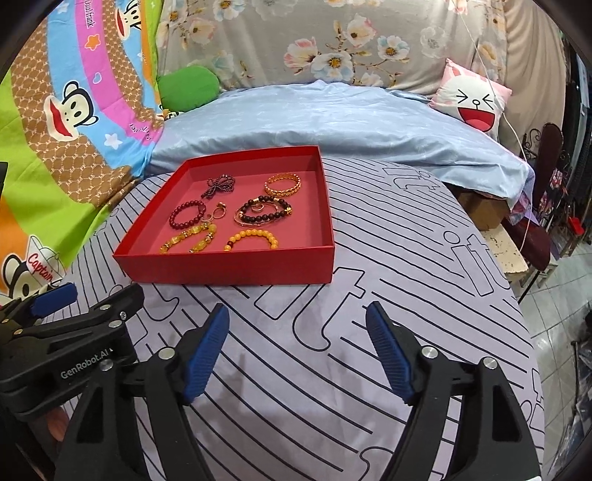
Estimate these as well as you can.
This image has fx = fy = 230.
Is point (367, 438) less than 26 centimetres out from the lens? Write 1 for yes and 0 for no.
1
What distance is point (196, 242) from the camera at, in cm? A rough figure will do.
27 centimetres
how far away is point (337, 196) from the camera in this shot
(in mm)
322 millimetres
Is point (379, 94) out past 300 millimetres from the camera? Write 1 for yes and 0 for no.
1
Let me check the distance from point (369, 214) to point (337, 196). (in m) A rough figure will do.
0.06 metres
